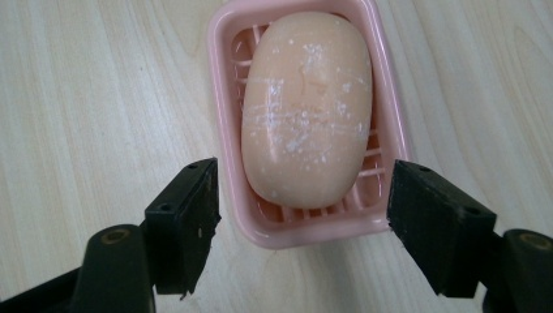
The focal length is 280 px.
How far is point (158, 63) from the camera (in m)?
0.172
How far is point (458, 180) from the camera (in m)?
0.160
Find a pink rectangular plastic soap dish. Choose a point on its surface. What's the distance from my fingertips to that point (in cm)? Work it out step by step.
Where the fingertips would meet: at (298, 172), depth ≈ 11.2 cm
Pink rectangular plastic soap dish: at (279, 227), depth ≈ 13.1 cm
Forward = object depth − fingertip depth = 13.1 − 11.2 = 1.9 cm
Right of the fingertips ≈ -0.7 cm
Down from the fingertips ≈ 2.6 cm
Total distance = √(forward² + right² + down²) = √(1.9² + (-0.7)² + 2.6²) = 3.3 cm
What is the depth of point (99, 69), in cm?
17.4
